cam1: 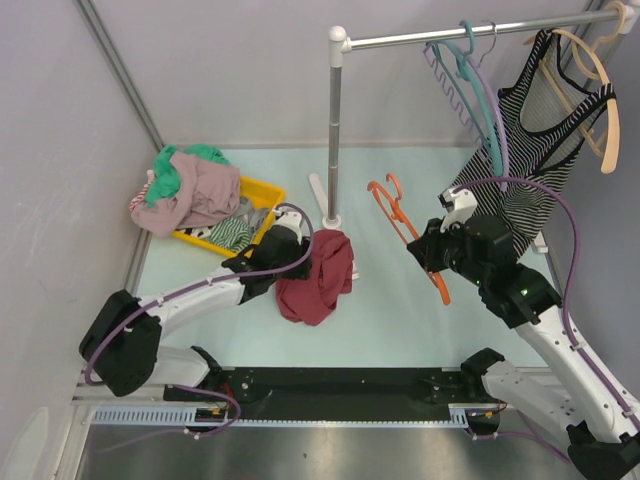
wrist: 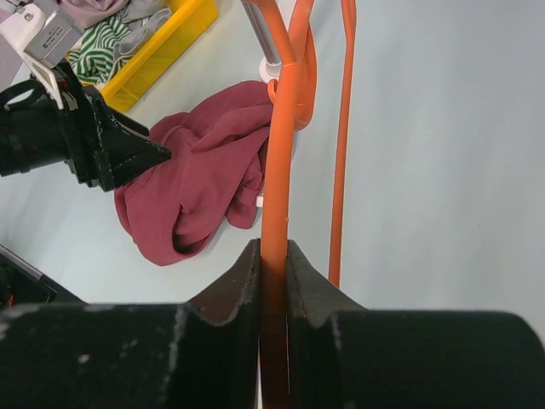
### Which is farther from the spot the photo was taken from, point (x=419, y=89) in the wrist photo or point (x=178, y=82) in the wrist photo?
Point (x=178, y=82) in the wrist photo

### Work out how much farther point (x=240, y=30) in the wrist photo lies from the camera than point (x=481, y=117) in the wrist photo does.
12.5 centimetres

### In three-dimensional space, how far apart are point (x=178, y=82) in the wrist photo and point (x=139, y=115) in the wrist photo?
8.0 centimetres

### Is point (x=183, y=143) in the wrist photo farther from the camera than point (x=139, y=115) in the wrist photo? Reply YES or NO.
NO

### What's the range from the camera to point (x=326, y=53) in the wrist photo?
44.2 centimetres

